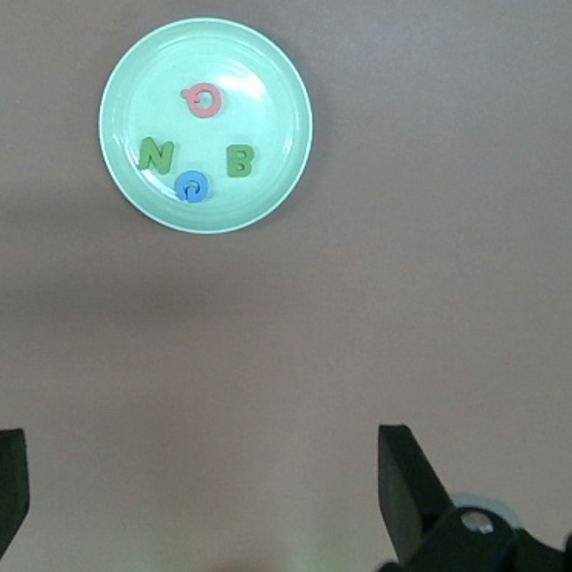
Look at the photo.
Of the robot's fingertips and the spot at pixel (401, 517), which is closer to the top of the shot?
the robot's fingertips
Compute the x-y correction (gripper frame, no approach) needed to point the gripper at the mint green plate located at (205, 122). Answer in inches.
left 0.8, up 4.2
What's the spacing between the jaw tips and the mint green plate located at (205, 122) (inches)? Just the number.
17.2
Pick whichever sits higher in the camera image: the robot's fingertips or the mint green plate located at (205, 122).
the mint green plate located at (205, 122)
